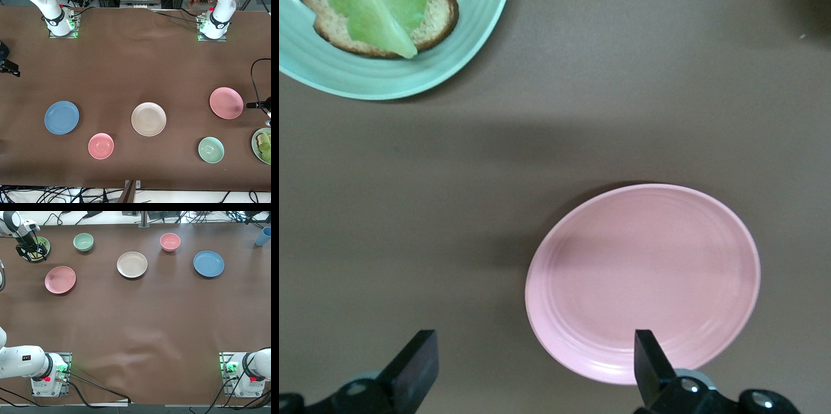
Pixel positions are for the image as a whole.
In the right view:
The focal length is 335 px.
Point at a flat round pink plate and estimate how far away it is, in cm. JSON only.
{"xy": [642, 280], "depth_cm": 30.5}
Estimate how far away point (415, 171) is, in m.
0.265
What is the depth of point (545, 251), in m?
0.276
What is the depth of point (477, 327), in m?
0.320
